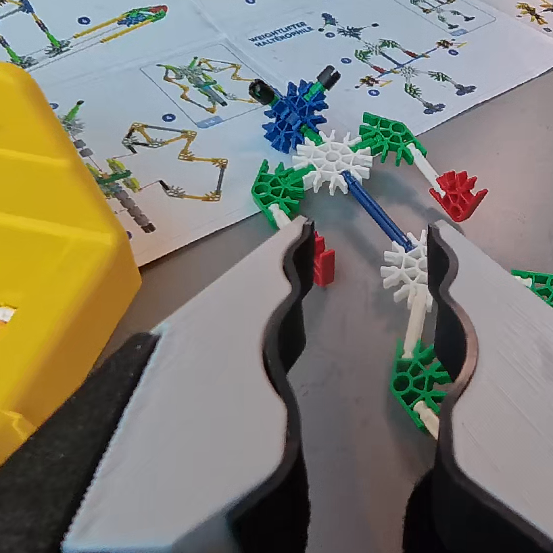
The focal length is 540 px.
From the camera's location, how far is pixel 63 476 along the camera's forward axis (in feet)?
0.253

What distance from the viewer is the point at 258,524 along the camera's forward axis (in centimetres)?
7.0

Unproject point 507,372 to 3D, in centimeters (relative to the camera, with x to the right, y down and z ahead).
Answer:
(3.8, 1.6, 8.2)

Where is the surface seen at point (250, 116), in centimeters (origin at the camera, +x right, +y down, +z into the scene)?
(-1.0, -8.8, 31.1)

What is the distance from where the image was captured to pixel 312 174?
25.6 centimetres

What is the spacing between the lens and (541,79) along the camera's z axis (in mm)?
330

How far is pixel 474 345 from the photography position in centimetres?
8.9

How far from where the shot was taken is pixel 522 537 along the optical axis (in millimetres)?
60

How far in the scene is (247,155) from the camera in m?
0.290

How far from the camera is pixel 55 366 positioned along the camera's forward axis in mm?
167

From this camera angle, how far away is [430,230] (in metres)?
0.130
